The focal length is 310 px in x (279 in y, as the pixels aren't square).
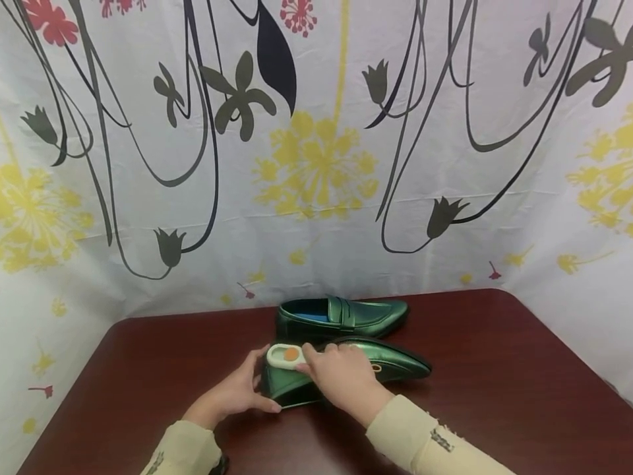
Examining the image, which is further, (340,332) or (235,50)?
(340,332)

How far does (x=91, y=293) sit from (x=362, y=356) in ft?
1.968

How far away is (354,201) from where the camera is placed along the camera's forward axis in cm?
65.9

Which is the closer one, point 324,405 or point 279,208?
point 324,405

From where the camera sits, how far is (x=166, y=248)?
65.3 cm

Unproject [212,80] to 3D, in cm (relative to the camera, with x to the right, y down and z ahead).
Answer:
(-17.2, -29.0, 50.2)

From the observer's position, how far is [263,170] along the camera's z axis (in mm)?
599

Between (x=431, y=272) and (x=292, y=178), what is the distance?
43.4 centimetres

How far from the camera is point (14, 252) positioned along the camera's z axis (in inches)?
19.13

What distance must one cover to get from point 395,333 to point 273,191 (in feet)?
1.430

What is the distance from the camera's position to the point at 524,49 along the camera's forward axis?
0.544 metres

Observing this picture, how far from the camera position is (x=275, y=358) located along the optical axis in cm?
53.5

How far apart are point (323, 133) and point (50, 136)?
485mm

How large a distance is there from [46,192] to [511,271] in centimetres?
100.1

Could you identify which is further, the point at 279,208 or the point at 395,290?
the point at 395,290

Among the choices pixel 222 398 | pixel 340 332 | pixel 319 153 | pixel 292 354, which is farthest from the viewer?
pixel 340 332

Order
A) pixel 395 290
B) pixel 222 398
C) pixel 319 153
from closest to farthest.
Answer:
pixel 222 398, pixel 319 153, pixel 395 290

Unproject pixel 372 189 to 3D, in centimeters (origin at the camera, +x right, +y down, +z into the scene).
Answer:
(10.8, -10.7, 64.7)

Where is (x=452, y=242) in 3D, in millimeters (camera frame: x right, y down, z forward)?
(303, 12, 760)

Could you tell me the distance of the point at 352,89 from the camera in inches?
21.14

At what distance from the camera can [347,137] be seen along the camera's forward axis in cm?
58.1

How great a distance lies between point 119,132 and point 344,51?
412mm

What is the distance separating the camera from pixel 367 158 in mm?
602
